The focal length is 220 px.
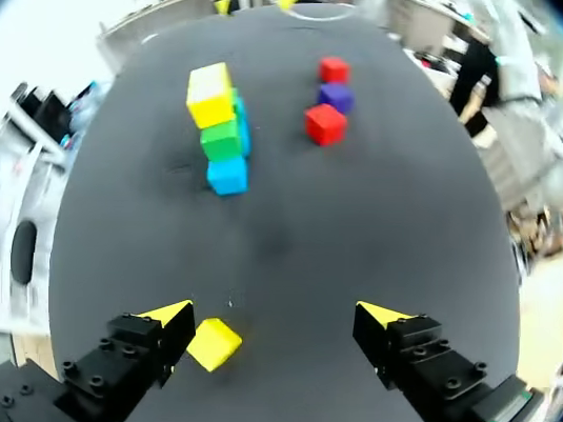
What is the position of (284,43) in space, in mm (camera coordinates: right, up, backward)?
(10, 325, -340)

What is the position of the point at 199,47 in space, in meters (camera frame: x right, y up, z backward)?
(-0.175, 0.366, -0.368)

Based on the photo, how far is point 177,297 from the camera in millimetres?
180

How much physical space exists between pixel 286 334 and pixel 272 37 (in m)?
0.50

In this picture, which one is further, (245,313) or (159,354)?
(245,313)

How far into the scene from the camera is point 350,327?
16.3cm

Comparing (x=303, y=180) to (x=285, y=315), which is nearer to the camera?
(x=285, y=315)

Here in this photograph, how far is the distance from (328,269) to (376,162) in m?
0.13

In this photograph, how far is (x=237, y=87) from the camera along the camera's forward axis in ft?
0.94

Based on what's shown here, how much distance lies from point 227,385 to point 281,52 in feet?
1.57

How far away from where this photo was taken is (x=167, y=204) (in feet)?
0.72

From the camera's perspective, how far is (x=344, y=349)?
0.15 metres

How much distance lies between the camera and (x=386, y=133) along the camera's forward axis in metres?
0.24

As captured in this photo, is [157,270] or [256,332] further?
[157,270]

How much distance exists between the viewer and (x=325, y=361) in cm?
15.2

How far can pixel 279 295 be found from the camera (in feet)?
0.58

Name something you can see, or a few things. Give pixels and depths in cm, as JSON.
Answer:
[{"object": "loose yellow cube", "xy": [213, 343], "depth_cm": 13.7}]

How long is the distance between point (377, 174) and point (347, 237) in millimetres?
79
